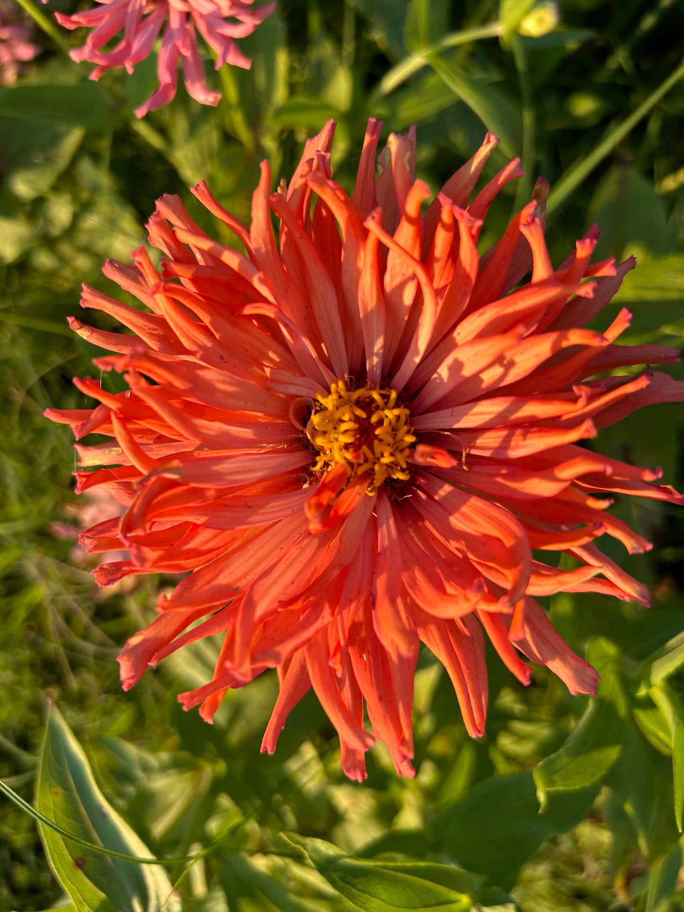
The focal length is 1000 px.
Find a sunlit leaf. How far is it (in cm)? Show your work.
Pixel: (506, 823)
Opposite edges: (437, 843), (596, 795)
Apparent span = √((596 - 437)² + (843 - 795)²) = 166 px
True span ≈ 3.5 cm
Distance = focal length · true span / apparent span = 1000 · 3.5 / 166 = 21.1 cm
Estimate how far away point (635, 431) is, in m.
0.260
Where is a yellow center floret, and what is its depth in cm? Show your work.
Pixel: (362, 432)
Opposite edges: (316, 397), (406, 459)
Apparent span = √((406 - 316)² + (459 - 397)²) = 109 px
True span ≈ 2.1 cm
Distance = focal length · true span / apparent span = 1000 · 2.1 / 109 = 19.3 cm
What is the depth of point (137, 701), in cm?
30.8
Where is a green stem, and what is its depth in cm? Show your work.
Pixel: (525, 120)
Opposite edges: (518, 35), (527, 199)
Apparent span = √((527 - 518)² + (199 - 35)²) = 164 px
True span ≈ 3.8 cm
Distance = focal length · true span / apparent span = 1000 · 3.8 / 164 = 23.2 cm
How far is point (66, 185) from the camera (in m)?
0.298
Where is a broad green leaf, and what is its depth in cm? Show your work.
Pixel: (589, 731)
Opposite edges: (544, 802), (618, 653)
Apparent span = √((618 - 544)² + (802 - 653)²) = 166 px
True span ≈ 3.4 cm
Distance = focal length · true span / apparent span = 1000 · 3.4 / 166 = 20.5 cm
